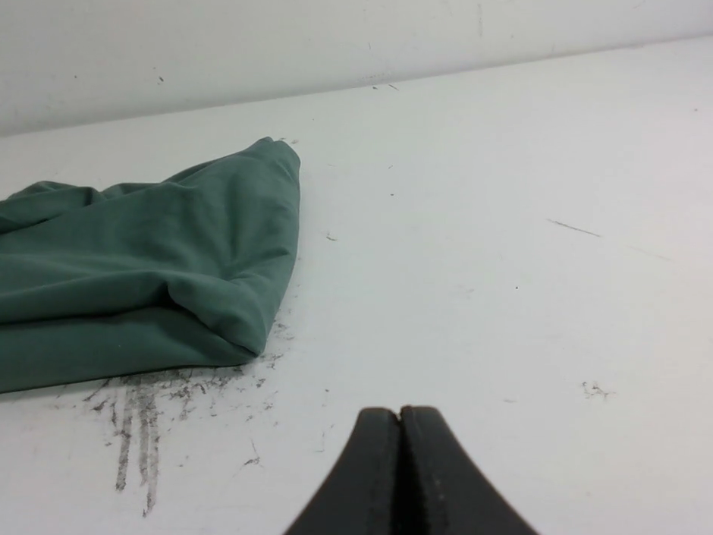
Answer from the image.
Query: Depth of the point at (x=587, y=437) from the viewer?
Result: roughly 0.298 m
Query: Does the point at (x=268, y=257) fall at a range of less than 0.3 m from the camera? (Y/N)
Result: N
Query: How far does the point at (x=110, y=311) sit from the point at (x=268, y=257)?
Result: roughly 0.096 m
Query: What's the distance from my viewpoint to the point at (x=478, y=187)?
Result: roughly 0.511 m
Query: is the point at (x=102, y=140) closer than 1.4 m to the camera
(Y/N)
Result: Y
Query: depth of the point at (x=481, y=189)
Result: roughly 0.511 m
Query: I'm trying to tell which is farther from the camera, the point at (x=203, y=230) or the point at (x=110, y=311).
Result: the point at (x=203, y=230)
